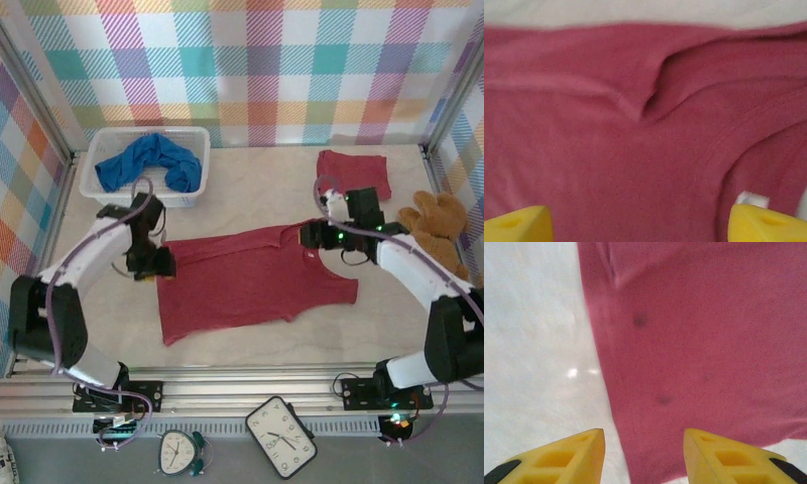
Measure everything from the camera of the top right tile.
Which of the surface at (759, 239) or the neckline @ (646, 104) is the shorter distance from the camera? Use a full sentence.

Comparing the surface at (759, 239) and the neckline @ (646, 104), the smaller distance from the camera belongs to the surface at (759, 239).

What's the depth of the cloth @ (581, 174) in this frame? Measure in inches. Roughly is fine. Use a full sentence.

Relative to the camera, the cloth @ (581, 174) sits at a depth of 10 inches.

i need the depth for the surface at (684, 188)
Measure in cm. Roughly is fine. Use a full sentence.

In camera coordinates, the surface at (684, 188) has a depth of 22 centimetres.

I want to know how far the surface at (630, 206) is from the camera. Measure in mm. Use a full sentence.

The surface at (630, 206) lies at roughly 231 millimetres from the camera.

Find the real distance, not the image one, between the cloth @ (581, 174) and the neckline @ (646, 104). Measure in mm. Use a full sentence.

Measured point to point, the cloth @ (581, 174) and the neckline @ (646, 104) are 75 millimetres apart.

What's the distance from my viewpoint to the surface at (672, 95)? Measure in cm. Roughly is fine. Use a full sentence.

The distance between the lens and the surface at (672, 95) is 23 centimetres.

